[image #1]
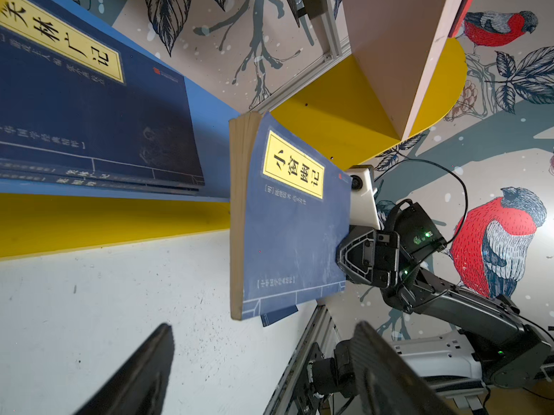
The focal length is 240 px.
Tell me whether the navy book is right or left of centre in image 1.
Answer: Left.
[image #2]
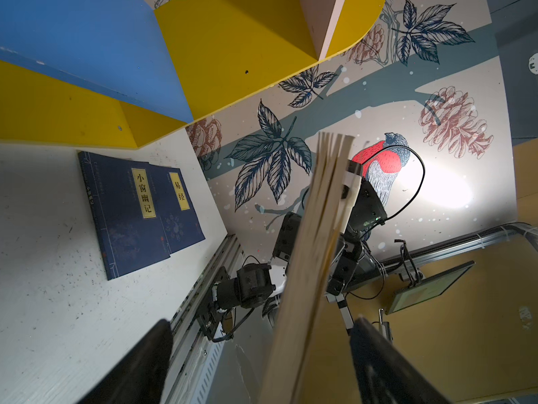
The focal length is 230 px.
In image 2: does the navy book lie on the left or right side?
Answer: Left.
